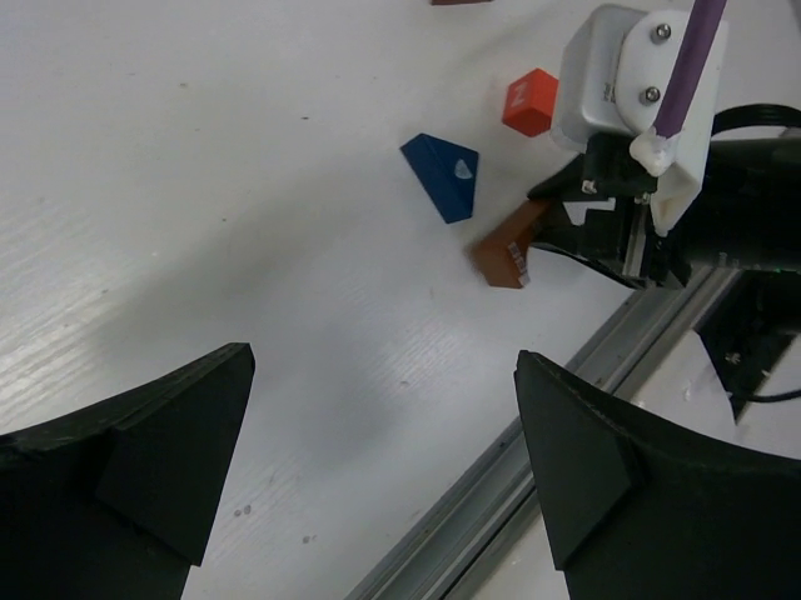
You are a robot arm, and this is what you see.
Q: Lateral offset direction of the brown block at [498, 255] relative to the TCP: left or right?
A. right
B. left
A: A.
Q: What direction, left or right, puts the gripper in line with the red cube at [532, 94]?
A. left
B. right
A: B.
